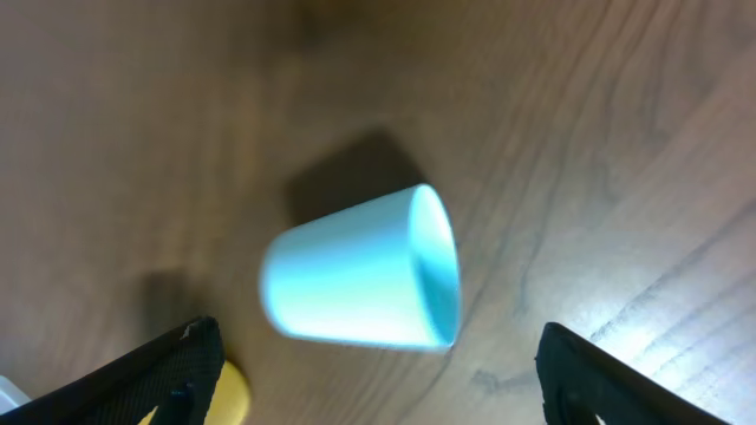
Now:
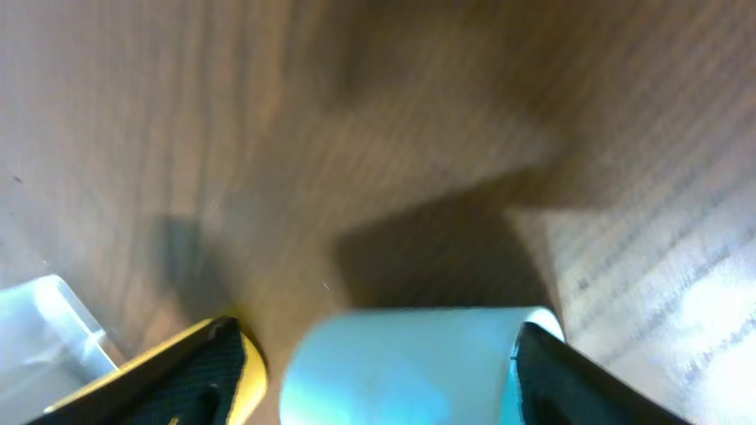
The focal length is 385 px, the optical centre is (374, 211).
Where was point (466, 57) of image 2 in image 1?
[369, 130]
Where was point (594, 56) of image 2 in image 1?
[430, 123]
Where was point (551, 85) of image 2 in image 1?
[414, 139]
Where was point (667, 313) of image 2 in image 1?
[499, 250]
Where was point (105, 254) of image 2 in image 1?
[74, 331]
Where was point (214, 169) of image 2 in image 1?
[200, 225]
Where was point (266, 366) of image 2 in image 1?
[248, 386]
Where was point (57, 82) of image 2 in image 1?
[45, 180]
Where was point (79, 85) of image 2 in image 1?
[70, 180]
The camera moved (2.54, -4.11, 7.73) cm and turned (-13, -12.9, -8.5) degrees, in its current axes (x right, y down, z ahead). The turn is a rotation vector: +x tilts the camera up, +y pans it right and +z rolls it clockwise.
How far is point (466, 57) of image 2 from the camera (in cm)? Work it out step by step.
Match in image 1: (369, 130)
Lens distortion: small
With the camera's turn undone = (369, 130) rotated by (13, 12.9, 8.5) degrees = (481, 36)
Disparity in y = 36 − 57 = -21 px
Pixels from centre = 36 − 211 = -175 px
Depth = (focal length × move down − pixels from centre × move ahead) / disparity = (385 × (-4.11) − (-175) × 7.73) / (-21) = (-1582.35 − (-1352.75)) / (-21) = -229.6 / (-21) = 10.9 cm
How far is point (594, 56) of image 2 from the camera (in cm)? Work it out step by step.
Match in image 1: (430, 123)
Lens distortion: small
With the camera's turn undone = (430, 123) rotated by (13, 12.9, 8.5) degrees = (554, 33)
Disparity in x = 554 − 594 = -40 px
Pixels from centre = 554 − 374 = 180 px
Depth = (focal length × move right − pixels from centre × move ahead) / disparity = (385 × 2.54 − 180 × 7.73) / (-40) = (977.9 − 1391.4) / (-40) = -413.5 / (-40) = 10.3 cm
